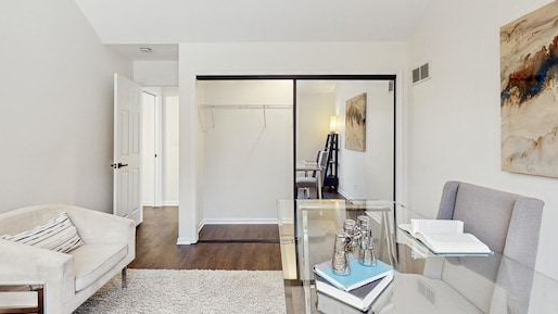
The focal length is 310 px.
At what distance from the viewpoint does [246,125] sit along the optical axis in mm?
4284

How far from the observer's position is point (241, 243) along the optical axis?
11.9 ft

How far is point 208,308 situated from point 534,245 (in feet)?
6.17

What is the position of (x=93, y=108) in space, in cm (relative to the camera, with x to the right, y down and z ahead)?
(-208, -55, 340)

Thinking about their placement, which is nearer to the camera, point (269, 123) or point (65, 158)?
point (65, 158)

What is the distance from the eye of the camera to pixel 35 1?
8.18 ft

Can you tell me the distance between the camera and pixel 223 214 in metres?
4.34

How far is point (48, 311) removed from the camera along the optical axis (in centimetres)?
167

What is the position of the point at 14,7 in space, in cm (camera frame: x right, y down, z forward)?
(-206, -117, 230)

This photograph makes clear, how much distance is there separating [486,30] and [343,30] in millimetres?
1422

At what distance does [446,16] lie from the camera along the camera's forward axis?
2.82 metres

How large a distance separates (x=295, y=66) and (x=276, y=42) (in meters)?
0.35

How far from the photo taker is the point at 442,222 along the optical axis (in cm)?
168

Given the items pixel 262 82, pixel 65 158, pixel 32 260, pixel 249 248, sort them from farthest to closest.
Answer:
1. pixel 262 82
2. pixel 249 248
3. pixel 65 158
4. pixel 32 260

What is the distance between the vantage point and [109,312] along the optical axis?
6.90 ft

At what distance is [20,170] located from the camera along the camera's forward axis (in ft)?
7.90

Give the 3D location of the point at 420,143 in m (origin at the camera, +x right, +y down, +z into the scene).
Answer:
(1.52, -0.14, 3.42)

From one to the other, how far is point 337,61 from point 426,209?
1867 millimetres

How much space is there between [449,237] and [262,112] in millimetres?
3062

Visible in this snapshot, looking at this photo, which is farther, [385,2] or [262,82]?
[262,82]

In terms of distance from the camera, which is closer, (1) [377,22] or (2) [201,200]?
(1) [377,22]

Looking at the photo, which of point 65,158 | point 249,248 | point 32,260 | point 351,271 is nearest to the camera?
point 351,271

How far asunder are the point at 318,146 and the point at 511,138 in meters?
2.05
